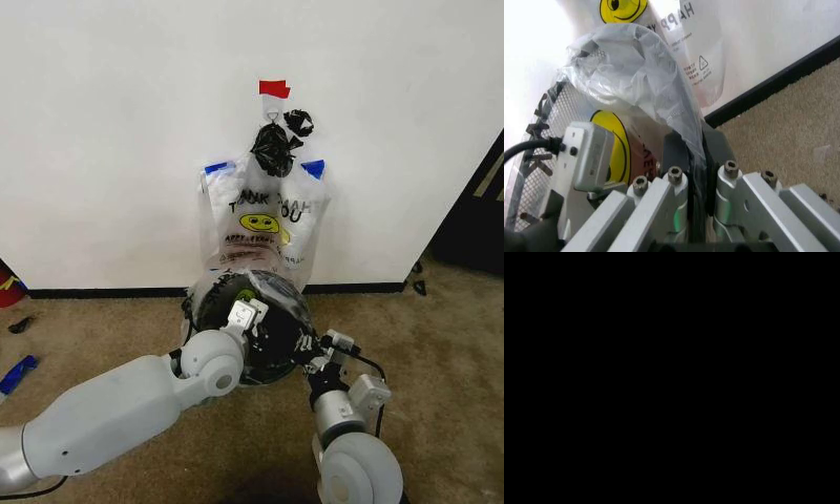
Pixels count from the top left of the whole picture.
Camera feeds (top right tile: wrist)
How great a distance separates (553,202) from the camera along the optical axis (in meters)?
0.131

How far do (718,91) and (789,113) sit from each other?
11.15 inches

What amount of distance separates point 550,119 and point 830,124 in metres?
0.536

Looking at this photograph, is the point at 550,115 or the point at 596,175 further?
the point at 550,115

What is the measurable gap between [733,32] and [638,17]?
21.7 cm

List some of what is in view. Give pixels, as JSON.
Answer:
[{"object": "see-through garbage bag", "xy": [635, 62]}]

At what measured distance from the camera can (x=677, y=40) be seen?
25.9 centimetres

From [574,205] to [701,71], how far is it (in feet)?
0.720

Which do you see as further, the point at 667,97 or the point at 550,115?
the point at 550,115

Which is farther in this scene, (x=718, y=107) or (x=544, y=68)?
(x=718, y=107)

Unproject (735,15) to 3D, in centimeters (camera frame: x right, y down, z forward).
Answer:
(14.0, -18.3, 38.2)

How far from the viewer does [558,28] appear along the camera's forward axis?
362mm

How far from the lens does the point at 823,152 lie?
376mm

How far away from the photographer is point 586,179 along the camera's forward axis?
135mm

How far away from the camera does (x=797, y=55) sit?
0.448 m

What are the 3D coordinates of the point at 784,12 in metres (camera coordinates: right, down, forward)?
(0.252, -0.191, 0.389)

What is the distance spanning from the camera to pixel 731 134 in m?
0.512

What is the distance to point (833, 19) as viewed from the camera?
40.8 cm
